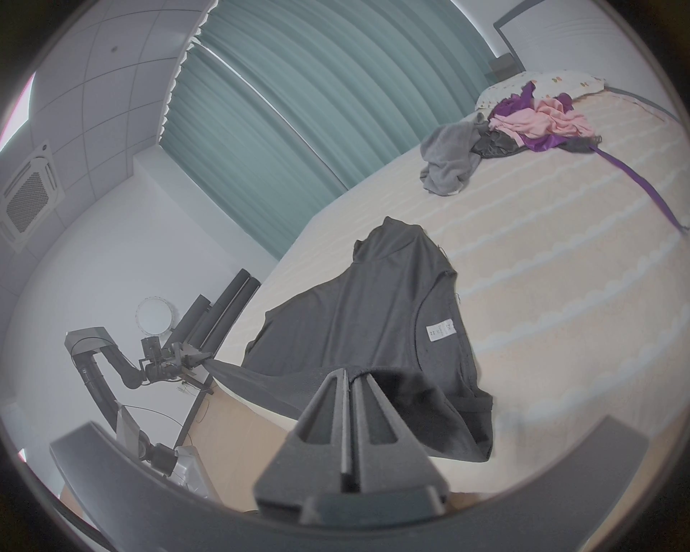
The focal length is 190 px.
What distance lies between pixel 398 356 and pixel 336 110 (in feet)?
5.83

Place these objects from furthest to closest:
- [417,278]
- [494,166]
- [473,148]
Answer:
[473,148]
[494,166]
[417,278]

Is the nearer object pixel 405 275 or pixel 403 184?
pixel 405 275

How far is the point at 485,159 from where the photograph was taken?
1.190ft

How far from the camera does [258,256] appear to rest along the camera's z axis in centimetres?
260.7

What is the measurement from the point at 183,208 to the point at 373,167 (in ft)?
7.83

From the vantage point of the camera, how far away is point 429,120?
1.10 m

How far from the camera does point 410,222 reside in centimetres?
40.7

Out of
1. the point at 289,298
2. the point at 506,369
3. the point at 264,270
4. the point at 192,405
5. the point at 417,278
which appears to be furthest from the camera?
the point at 264,270

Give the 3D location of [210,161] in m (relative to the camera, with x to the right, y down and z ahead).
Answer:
(-1.673, -1.425, 1.775)

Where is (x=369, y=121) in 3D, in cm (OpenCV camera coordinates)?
(20.4, -124.5, 123.1)

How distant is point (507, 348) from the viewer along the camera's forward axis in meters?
0.13

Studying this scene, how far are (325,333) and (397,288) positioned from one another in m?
0.16

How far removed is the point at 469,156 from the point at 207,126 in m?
2.56

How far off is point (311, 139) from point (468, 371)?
1919 millimetres

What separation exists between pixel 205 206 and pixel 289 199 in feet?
4.17

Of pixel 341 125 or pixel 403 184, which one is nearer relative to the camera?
pixel 403 184

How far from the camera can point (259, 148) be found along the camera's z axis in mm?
1618

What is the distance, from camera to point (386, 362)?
0.692 ft

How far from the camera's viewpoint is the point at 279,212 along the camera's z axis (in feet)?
7.17

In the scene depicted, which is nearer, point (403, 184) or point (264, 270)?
point (403, 184)

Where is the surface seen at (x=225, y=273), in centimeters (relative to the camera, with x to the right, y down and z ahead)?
(-156.7, -3.7, 219.6)

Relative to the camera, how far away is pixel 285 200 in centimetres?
203.3
